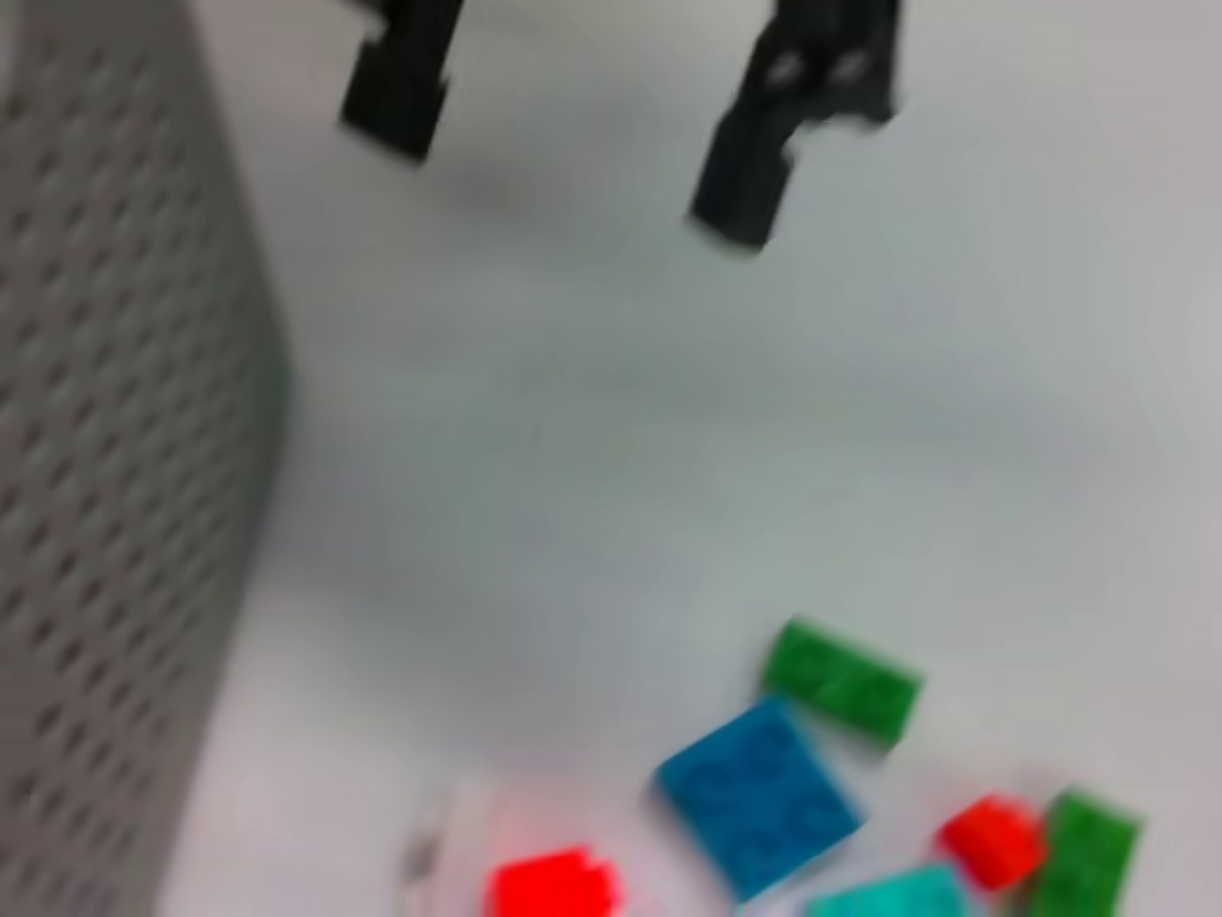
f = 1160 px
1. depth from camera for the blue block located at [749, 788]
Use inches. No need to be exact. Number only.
9
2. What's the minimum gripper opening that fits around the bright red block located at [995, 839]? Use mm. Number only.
16
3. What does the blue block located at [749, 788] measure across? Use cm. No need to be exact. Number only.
3
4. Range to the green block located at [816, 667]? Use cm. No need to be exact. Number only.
25
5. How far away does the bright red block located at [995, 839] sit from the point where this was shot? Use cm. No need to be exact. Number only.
23
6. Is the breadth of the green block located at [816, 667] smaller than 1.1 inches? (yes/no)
Yes
